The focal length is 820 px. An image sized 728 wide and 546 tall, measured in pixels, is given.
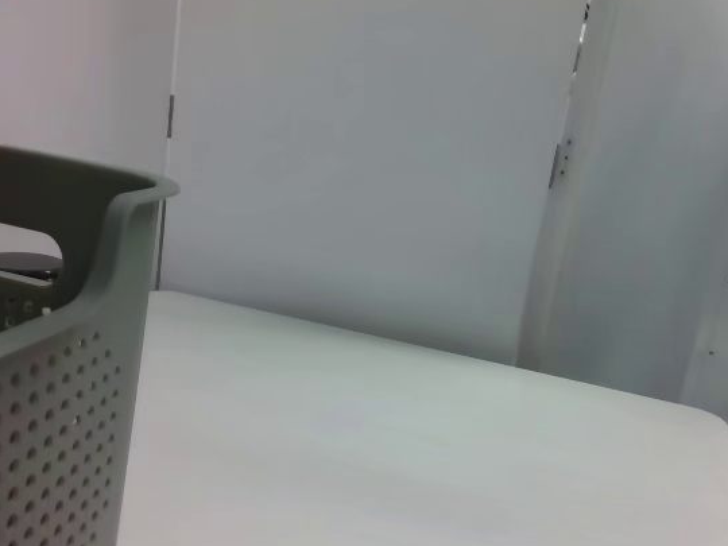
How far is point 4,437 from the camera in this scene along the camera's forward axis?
0.845ft

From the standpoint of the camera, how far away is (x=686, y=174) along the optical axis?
844 millimetres

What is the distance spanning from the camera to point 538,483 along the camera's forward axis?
56.8 centimetres

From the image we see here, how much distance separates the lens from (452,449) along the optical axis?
1.967ft

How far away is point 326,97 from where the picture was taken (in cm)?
83.5

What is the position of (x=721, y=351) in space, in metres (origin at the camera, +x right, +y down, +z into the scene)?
(0.719, 0.158, 1.671)

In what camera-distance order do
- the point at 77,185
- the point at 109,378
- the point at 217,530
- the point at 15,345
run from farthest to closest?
1. the point at 217,530
2. the point at 77,185
3. the point at 109,378
4. the point at 15,345

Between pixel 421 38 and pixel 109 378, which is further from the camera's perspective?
pixel 421 38

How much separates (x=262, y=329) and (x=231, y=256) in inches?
4.54

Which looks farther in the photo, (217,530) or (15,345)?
(217,530)

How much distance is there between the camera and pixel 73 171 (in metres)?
0.382

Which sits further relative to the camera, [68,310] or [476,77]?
[476,77]

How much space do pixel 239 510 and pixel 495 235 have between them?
1.518 ft

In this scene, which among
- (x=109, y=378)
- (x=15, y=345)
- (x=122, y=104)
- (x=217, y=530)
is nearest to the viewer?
(x=15, y=345)

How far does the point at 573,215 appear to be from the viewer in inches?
32.91

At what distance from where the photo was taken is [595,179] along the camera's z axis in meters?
0.831

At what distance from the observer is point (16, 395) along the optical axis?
26.0cm

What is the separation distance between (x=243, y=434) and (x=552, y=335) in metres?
0.411

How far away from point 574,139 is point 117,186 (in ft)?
1.823

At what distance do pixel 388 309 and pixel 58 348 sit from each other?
0.614m

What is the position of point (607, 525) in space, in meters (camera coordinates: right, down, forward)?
(0.155, 0.161, 0.525)

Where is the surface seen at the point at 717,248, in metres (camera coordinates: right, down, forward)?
(0.377, -0.026, 0.889)

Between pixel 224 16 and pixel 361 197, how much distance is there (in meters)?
0.224
